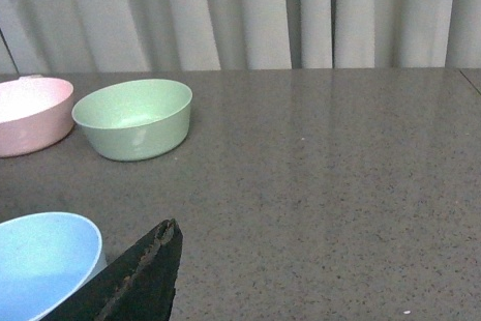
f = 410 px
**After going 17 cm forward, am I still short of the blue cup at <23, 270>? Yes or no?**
No

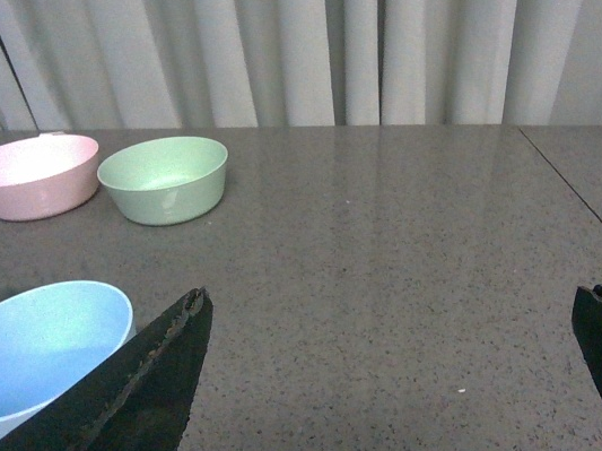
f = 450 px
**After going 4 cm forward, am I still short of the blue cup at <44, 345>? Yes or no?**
Yes

